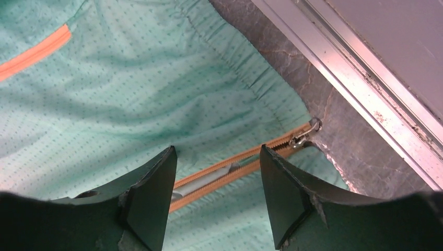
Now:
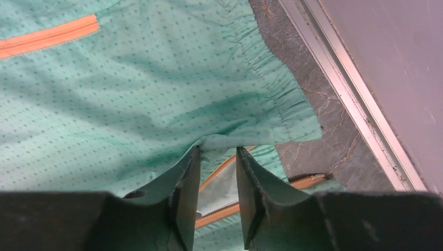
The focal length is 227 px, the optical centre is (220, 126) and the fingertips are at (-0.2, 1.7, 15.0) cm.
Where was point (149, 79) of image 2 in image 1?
[110, 72]
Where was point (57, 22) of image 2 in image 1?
[40, 38]
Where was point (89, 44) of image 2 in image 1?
[66, 51]
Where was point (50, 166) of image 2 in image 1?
[60, 162]
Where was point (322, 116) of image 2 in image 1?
[285, 76]
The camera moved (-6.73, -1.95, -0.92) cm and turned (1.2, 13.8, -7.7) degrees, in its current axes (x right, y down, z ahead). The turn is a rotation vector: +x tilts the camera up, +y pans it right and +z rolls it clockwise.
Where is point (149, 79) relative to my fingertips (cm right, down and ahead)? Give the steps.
Match in image 1: (110, 72)
Lens distortion: small
With the camera's turn undone = (110, 72) rotated by (-1.2, -13.8, 7.7) degrees = (43, 48)
Parallax in x = 43 - 149 = -106 px
Pixels from centre = 43 - 220 = -177 px
Depth = (focal length * move right - pixels from centre * move ahead) / parallax = (227 * (-6.73) - (-177) * (-0.92)) / (-106) = (-1527.71 - 162.84) / (-106) = -1690.55 / (-106) = 15.9 cm
Right of the camera = (x - centre x) * depth / focal length = (149 - 220) * 15.9 / 227 = -5.0 cm
Down from the camera = (y - centre y) * depth / focal length = (79 - 126) * 15.9 / 227 = -3.3 cm
From the fingertips = (right, down, depth) - fingertips = (-5.0, -3.3, 15.9) - (-0.2, 1.7, 15.0) = (-4.8, -5.0, 0.9) cm
Would closing now pinch that exact spot? no
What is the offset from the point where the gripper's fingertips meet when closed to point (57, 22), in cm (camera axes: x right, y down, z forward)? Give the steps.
Match in image 1: (40, 38)
Lens distortion: small
With the camera's turn undone = (40, 38) rotated by (-1.2, -13.8, 7.7) degrees = (-51, -12)
Parallax in x = -51 - 57 = -108 px
Pixels from centre = -51 - 220 = -271 px
Depth = (focal length * move right - pixels from centre * move ahead) / parallax = (227 * (-6.73) - (-271) * (-0.92)) / (-108) = (-1527.71 - 249.32) / (-108) = -1777.03 / (-108) = 16.5 cm
Right of the camera ~ -12.0 cm
Down from the camera ~ -7.7 cm
From the fingertips = (right, down, depth) - fingertips = (-12.0, -7.7, 16.5) - (-0.2, 1.7, 15.0) = (-11.8, -9.4, 1.5) cm
Would closing now pinch that exact spot? no
